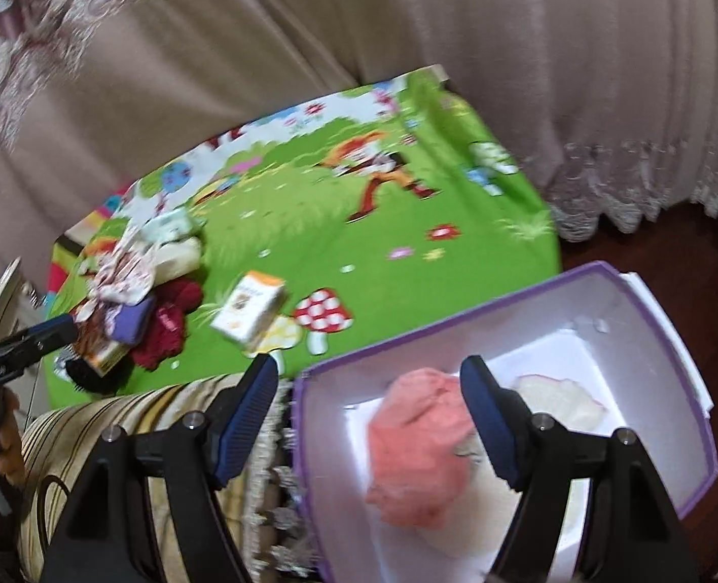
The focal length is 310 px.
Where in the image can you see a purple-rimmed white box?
(669, 365)

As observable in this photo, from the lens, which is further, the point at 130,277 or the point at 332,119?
the point at 332,119

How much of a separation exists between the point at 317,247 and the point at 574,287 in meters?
0.280

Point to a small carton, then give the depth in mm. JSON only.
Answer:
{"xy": [248, 310], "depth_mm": 288}

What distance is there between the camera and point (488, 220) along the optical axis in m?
0.306

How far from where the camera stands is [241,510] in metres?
0.145

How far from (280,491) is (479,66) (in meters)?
0.744

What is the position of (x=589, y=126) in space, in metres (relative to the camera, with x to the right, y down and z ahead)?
(0.588, -0.413, 0.551)

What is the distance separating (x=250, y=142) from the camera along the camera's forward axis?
2.113 feet

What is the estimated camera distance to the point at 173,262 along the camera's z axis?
0.332 meters

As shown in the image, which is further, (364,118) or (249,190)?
(364,118)

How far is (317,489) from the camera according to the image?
0.194 m

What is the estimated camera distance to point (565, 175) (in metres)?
0.702

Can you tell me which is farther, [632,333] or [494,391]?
[632,333]

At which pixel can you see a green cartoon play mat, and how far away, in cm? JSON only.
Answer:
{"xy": [314, 244], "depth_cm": 36.4}

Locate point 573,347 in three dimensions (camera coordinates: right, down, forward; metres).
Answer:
(0.245, 0.068, 0.294)

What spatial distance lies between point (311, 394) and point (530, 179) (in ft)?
2.616

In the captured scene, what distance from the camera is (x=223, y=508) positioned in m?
0.141

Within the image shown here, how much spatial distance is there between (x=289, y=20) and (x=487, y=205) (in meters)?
0.558

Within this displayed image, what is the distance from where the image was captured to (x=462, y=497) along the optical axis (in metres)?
0.203
